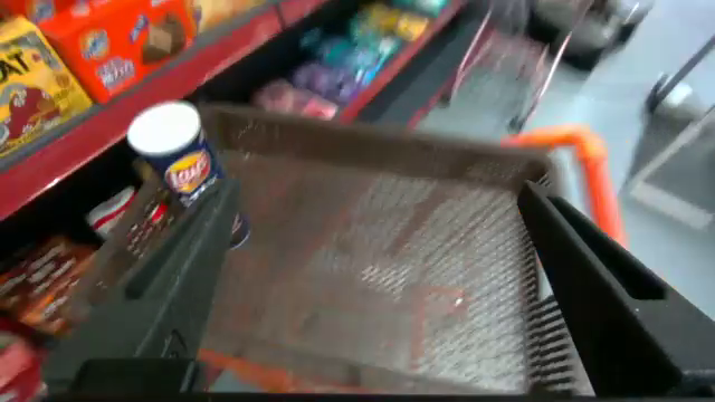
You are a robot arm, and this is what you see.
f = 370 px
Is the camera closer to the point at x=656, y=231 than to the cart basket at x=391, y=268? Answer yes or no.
no
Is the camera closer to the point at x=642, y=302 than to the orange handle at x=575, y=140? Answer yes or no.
yes
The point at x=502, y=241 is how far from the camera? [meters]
0.527 m
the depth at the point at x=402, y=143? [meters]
0.552 m
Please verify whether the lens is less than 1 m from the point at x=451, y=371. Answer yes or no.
yes
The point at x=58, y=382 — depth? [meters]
0.062 m
